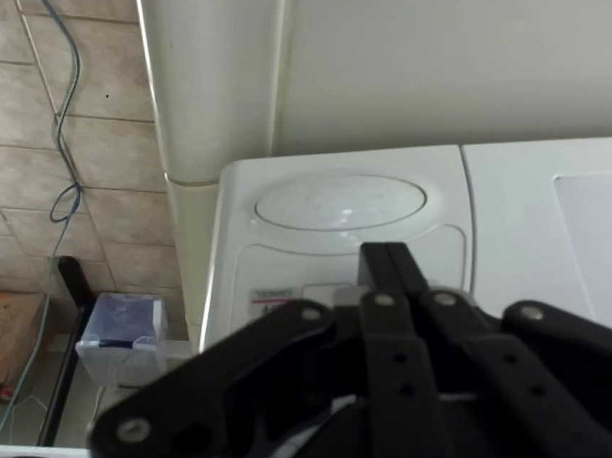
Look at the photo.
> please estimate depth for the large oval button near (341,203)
0.20 m from the camera.
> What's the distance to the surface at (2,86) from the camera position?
Estimated at 1.35 m.
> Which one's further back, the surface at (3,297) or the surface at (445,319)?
the surface at (3,297)
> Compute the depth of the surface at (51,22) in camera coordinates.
Approximately 1.20 m.
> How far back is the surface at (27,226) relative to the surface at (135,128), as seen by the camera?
Close to 0.36 m.
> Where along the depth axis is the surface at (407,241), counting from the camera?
I'd estimate 0.19 m.
